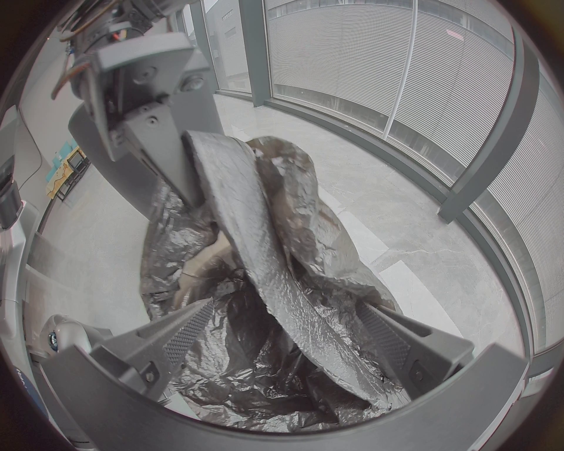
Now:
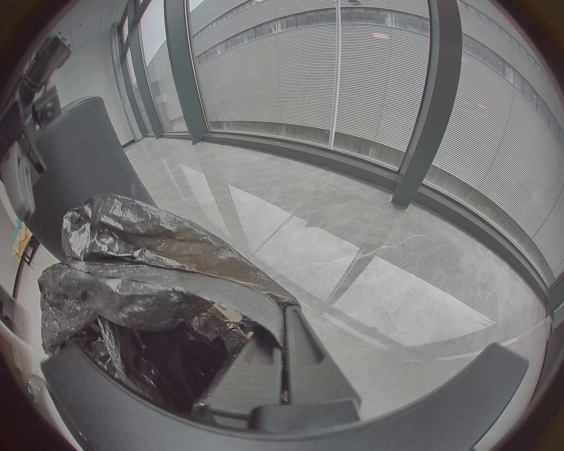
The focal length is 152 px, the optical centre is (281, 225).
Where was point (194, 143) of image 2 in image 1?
[255, 106]
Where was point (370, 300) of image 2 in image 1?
[402, 289]
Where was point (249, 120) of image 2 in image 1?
[319, 96]
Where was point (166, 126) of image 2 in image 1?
[222, 82]
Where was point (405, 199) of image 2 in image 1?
[450, 216]
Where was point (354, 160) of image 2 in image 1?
[414, 164]
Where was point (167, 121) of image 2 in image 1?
[222, 77]
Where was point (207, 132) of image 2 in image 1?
[271, 98]
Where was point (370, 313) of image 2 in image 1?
[399, 298]
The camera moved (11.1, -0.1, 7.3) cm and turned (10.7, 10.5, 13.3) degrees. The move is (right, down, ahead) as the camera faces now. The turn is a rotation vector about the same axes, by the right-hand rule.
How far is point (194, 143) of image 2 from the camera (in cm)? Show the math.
In image 1: (255, 106)
Lens distortion: too large to triangulate
Depth by eye ≈ 109.2 cm
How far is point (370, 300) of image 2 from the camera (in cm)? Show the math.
In image 1: (402, 289)
Lens distortion: too large to triangulate
Depth by eye ≈ 27.9 cm
